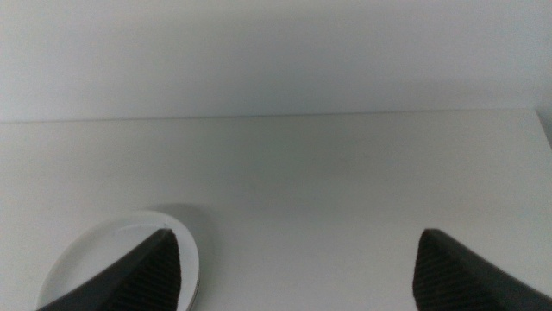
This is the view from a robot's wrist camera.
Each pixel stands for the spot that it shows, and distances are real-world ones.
point [318, 230] to point [397, 103] dist: 234 millimeters
measured depth of point [278, 285]: 439 millimeters
point [397, 103] depth from viewpoint: 578 millimeters
point [318, 230] camera distance: 479 millimeters
point [308, 176]–point [92, 198] distance: 313 millimeters
est. distance point [278, 285] to point [371, 207]: 152 millimeters
point [82, 238] distance from viewpoint: 513 millimeters
